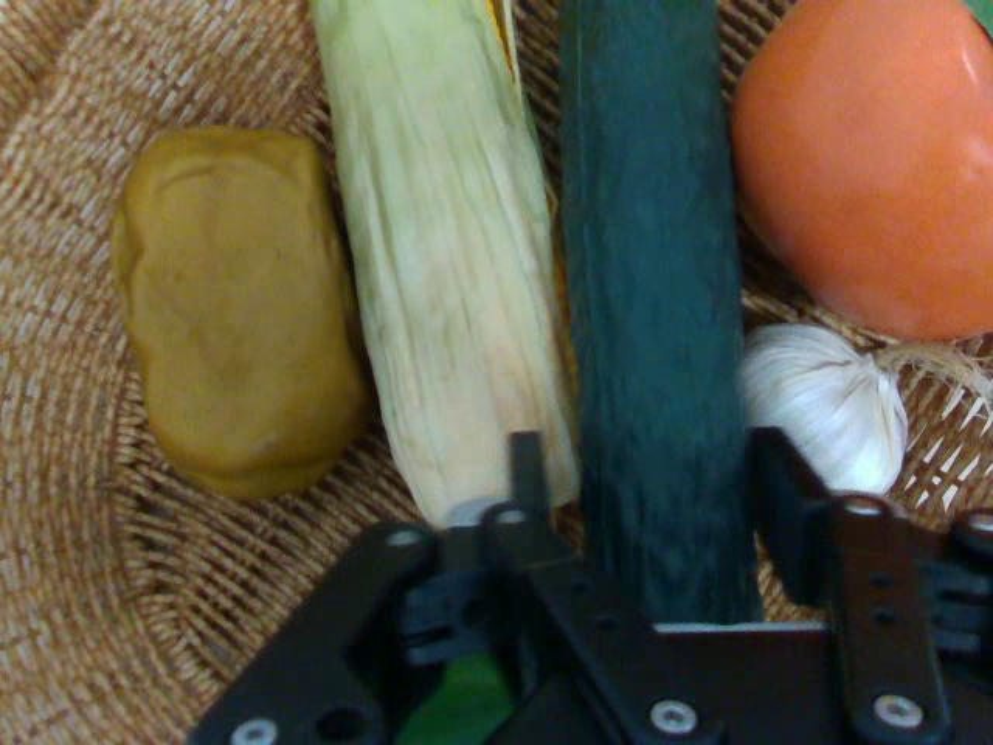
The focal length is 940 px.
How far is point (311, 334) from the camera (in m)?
0.215
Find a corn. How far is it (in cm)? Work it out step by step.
Pixel: (442, 264)
Edges: (354, 267), (552, 235)
Span in pixels = sqrt((552 - 354)^2 + (267 - 235)^2) = 201 px
Actual span: about 4.7 cm
Depth = focal length * actual span / span in pixels = 940 * 4.7 / 201 = 22.0 cm
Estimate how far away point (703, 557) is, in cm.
18.4
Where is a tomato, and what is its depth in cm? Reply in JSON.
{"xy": [869, 155], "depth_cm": 18.9}
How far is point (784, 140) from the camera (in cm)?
20.0
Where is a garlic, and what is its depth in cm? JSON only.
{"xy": [823, 404], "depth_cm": 21.2}
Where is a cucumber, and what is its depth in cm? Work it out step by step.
Pixel: (652, 280)
Edges: (571, 317), (741, 305)
Span in pixels = sqrt((741 - 571)^2 + (317 - 305)^2) = 170 px
Actual span: about 3.6 cm
Depth = focal length * actual span / span in pixels = 940 * 3.6 / 170 = 19.9 cm
